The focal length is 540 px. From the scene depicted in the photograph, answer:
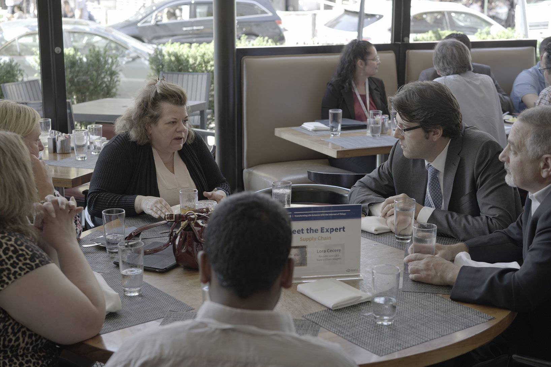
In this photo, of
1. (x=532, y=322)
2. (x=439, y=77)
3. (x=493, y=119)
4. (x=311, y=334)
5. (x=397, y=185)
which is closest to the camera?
(x=311, y=334)

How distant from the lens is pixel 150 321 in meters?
1.38

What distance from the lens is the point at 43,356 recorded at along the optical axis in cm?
134

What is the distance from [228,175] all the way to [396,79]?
2012mm

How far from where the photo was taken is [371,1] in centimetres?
565

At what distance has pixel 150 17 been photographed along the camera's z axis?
21.9 ft

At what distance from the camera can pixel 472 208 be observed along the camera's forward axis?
7.25ft

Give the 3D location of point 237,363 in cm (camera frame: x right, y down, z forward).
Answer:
(-6, 26, 79)

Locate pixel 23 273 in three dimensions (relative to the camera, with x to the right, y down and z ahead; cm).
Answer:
(-57, 20, 122)

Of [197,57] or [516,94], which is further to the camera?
[197,57]

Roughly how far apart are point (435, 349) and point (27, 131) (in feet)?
5.98

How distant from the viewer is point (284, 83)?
15.5 ft

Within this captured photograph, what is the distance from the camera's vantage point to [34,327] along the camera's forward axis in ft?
4.10

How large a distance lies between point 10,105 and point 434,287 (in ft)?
5.98

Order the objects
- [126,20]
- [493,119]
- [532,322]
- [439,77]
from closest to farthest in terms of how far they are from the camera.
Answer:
[532,322] → [493,119] → [439,77] → [126,20]

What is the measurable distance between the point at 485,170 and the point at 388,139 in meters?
1.65

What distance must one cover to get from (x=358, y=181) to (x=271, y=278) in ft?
5.97

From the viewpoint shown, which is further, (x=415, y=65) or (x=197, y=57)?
(x=197, y=57)

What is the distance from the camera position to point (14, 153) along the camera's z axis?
4.43ft

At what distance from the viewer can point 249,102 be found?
461 centimetres

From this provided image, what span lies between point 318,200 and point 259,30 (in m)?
4.08

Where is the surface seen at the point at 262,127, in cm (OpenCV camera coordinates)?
(-11, -49, 468)

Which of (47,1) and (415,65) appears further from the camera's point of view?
(415,65)
